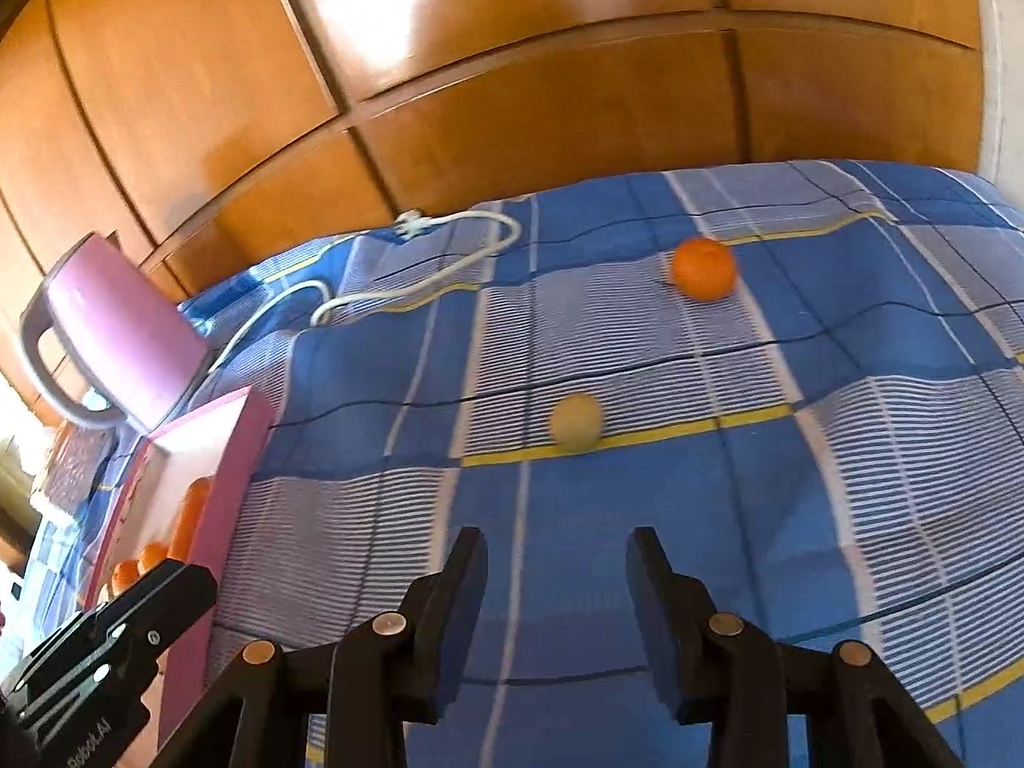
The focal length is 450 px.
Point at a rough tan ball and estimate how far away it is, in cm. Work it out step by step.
Pixel: (575, 421)
Opposite edges: (576, 393), (576, 452)
Span in pixels = 452 − 393 = 59 px
Actual span ≈ 2.7 cm
Depth = focal length × actual span ÷ span in pixels = 450 × 2.7 ÷ 59 = 20.6 cm
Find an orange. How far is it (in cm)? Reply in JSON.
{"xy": [701, 264], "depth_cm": 23.9}
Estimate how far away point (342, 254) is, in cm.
42.9
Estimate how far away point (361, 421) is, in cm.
26.8
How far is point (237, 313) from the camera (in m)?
0.48
